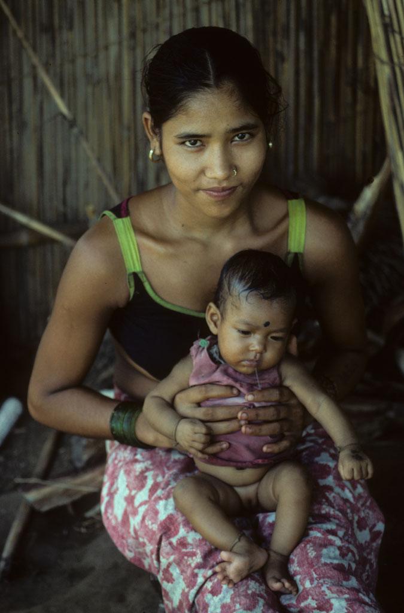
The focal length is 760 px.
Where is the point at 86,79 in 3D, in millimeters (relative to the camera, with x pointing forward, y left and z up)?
(3818, 583, 1147)

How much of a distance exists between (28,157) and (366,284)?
1.92m

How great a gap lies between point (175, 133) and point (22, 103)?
97.1 inches

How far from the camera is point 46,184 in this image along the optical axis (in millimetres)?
4086

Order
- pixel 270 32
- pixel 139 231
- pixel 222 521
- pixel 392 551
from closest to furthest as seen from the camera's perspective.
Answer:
pixel 222 521 < pixel 139 231 < pixel 392 551 < pixel 270 32

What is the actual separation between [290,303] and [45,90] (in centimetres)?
261

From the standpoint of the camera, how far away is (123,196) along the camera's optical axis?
12.8 ft

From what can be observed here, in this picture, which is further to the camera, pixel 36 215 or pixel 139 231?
pixel 36 215

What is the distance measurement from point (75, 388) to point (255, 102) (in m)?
0.95

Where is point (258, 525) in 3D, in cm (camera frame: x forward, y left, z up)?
(185, -14, -54)

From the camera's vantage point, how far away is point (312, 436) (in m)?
2.13

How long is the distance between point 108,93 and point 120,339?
1931 millimetres

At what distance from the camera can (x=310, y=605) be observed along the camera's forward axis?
1603mm

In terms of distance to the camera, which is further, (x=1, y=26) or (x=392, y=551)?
(x=1, y=26)

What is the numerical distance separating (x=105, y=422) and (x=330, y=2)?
2.54m

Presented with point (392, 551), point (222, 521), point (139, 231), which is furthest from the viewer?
point (392, 551)

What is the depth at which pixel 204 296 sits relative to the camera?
2.09 meters

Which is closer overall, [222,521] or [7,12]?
[222,521]

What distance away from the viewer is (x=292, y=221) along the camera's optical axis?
83.4 inches

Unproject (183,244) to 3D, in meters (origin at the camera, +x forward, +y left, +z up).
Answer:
(2.10, 0.05, 0.17)

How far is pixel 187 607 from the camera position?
5.66 ft

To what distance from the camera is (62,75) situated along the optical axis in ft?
12.7

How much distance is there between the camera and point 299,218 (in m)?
2.12
